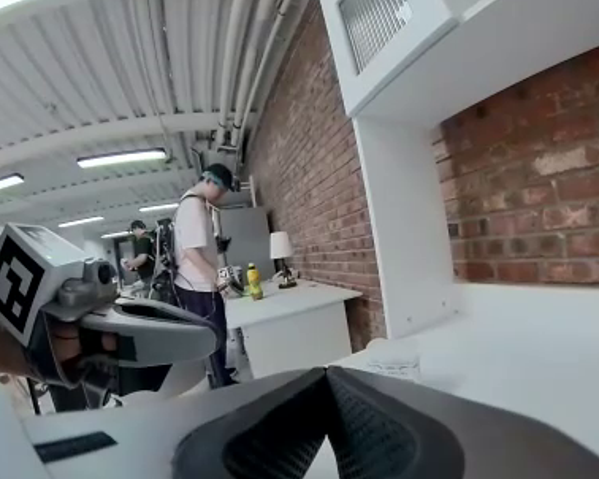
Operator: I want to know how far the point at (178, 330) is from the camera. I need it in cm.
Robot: The point at (178, 330) sits 15.6 cm from the camera.
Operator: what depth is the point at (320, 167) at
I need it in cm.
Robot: The point at (320, 167) has a depth from the camera of 138.5 cm.
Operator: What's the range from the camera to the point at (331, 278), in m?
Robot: The point at (331, 278) sits 1.441 m from the camera.
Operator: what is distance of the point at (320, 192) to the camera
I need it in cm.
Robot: The point at (320, 192) sits 142.1 cm from the camera.
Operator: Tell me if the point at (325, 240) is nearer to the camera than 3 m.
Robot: Yes
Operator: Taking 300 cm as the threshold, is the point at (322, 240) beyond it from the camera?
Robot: No
